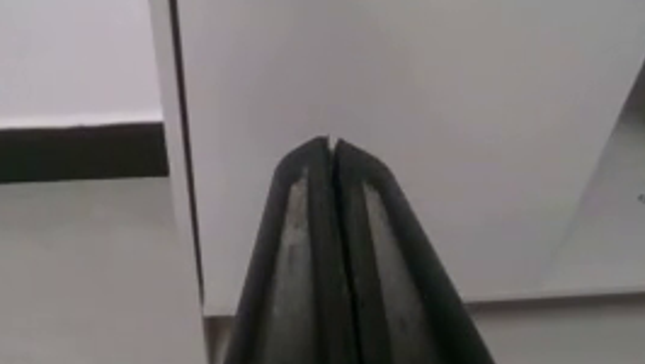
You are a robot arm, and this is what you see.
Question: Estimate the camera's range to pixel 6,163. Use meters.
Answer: About 0.664 meters from the camera.

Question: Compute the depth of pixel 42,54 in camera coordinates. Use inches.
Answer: Roughly 23.7 inches.

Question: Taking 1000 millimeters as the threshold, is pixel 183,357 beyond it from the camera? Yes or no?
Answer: No

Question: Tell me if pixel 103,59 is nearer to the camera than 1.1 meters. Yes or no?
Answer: Yes

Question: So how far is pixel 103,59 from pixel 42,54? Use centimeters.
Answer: About 4.7 centimeters apart.

